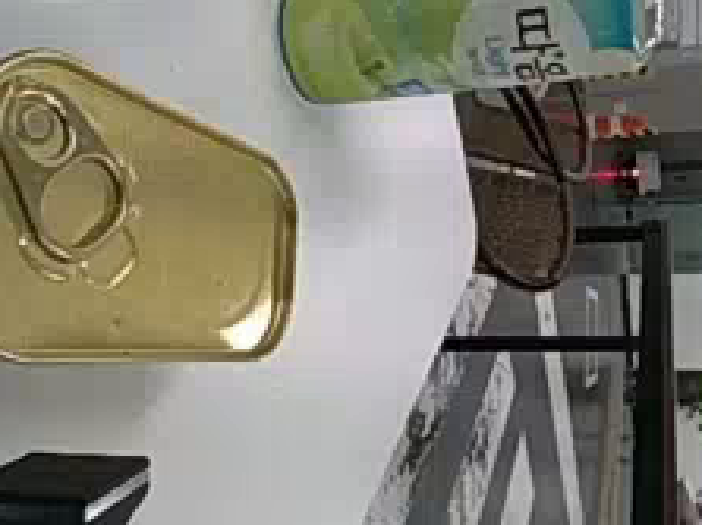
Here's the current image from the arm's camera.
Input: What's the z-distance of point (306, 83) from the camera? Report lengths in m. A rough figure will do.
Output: around 0.30 metres
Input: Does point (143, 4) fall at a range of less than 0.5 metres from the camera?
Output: yes
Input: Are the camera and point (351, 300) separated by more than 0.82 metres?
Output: no
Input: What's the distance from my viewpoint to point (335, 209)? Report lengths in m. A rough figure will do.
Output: around 0.34 metres
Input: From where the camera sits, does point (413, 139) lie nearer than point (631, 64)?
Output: no
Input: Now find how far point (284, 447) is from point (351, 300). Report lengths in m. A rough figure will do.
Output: around 0.09 metres
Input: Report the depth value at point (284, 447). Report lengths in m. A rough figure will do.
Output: around 0.29 metres
